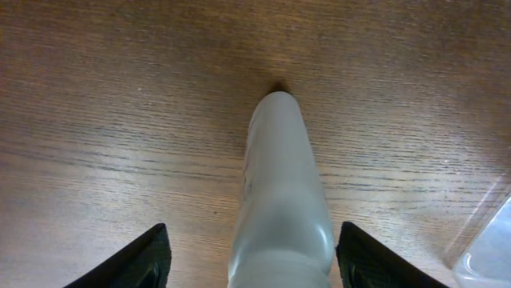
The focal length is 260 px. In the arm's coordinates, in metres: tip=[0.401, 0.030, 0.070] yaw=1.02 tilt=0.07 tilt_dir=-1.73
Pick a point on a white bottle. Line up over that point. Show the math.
White bottle: pixel (283, 244)
Where the gripper would land: (263, 138)
Error right in the picture: about 0.009 m
Error up in the picture: about 0.018 m, after correcting for the viewing angle (in raw pixels, the point is below the landing spot)
Picture right, in the arm's axes = (cos(yaw), sin(yaw)) = (cos(1.02), sin(1.02)) = (0.523, 0.852)
Picture up, in the arm's axes = (-sin(yaw), cos(yaw)) = (-0.852, 0.523)
Move = error right * picture right + error up * picture up = 0.009 * (0.523, 0.852) + 0.018 * (-0.852, 0.523) = (-0.011, 0.017) m
New position = tip + move = (0.401, 0.030) + (-0.011, 0.017) = (0.390, 0.047) m
Length of the move = sqrt((-0.011)^2 + 0.017^2) = 0.02025 m
Lined up before the move (within 0.02 m)? 0.02025 >= 0.02, so no
